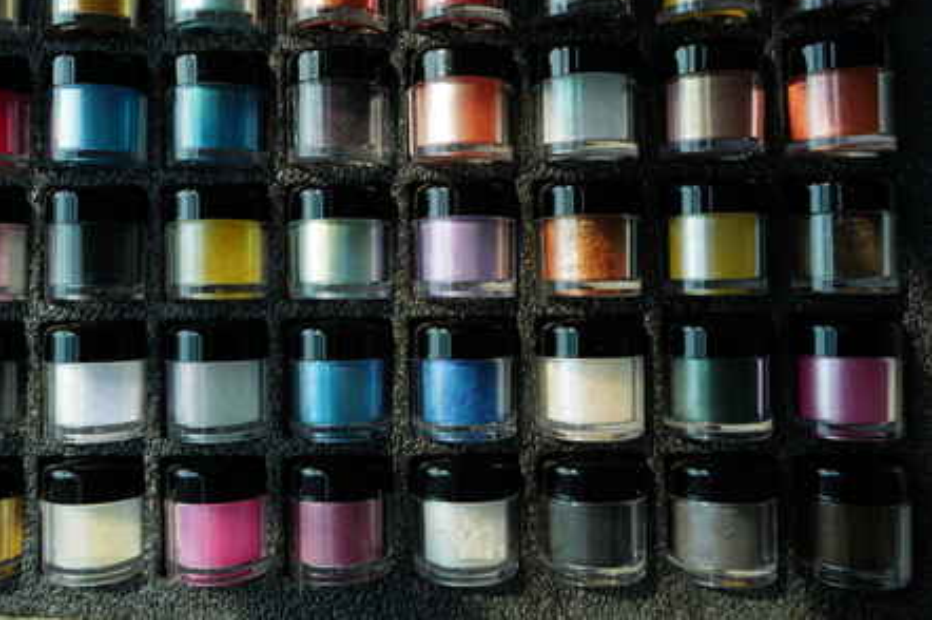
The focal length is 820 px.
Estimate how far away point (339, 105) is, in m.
0.259
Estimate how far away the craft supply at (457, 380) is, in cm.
27.1
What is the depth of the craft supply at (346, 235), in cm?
27.5
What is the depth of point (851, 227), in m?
0.253
